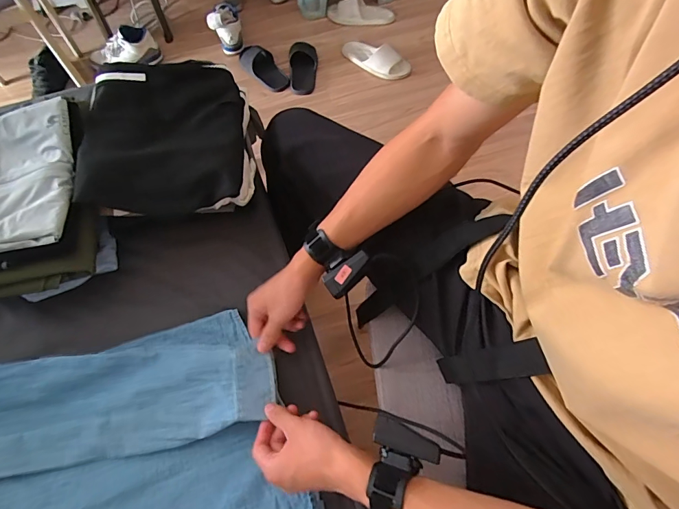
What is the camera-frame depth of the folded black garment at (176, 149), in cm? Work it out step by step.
Opposite edges: (76, 168), (255, 168)
Real size parallel to the image plane ≈ 29.5 cm
Size in pixels = 255 - 76 = 179 px
Focal length ≈ 390 px
Depth = focal length × real size / size in pixels = 390 × 29.5 / 179 = 64.3 cm
